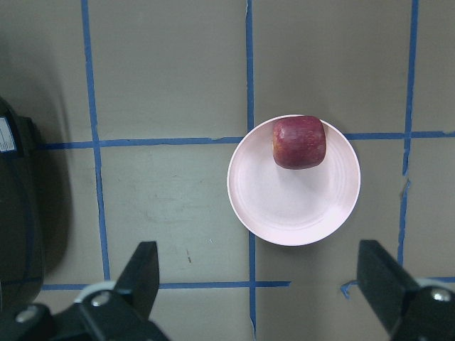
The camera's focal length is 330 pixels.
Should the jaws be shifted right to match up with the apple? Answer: Yes
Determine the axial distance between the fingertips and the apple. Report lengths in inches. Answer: 11.4 in
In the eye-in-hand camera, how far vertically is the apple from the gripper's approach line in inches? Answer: Up: 1.0 in
